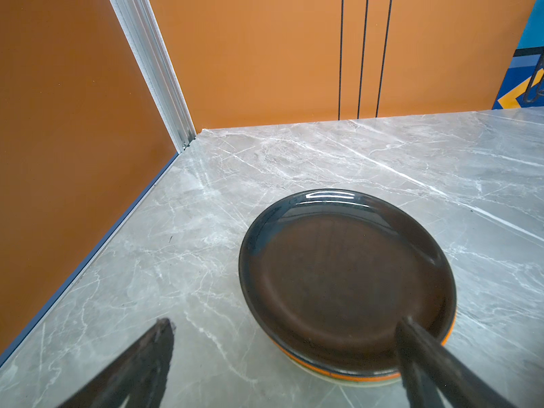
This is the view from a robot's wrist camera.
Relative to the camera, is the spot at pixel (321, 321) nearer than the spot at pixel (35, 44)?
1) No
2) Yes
2)

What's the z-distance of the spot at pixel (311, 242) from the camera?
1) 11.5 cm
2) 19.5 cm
2)

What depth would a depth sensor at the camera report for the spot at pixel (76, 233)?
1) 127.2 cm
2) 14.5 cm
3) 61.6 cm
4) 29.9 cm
4)

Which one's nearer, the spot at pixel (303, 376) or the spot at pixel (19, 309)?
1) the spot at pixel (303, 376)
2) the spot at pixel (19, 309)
1)

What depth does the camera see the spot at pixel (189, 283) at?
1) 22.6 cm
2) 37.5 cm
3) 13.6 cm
1)

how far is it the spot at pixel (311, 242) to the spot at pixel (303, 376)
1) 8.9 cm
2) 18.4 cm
1)

